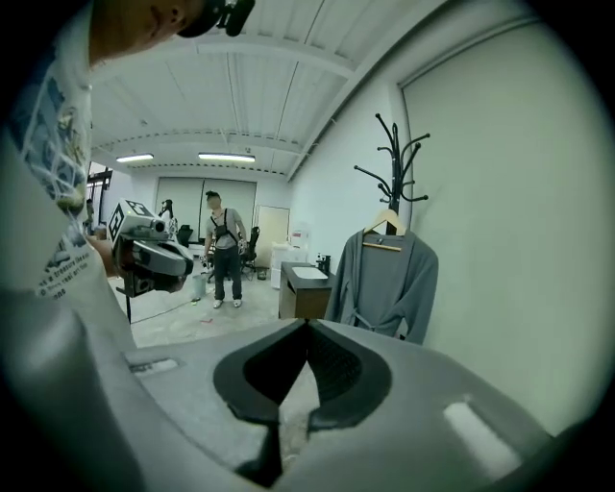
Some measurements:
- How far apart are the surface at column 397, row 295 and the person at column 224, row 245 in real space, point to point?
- roughly 1.97 m
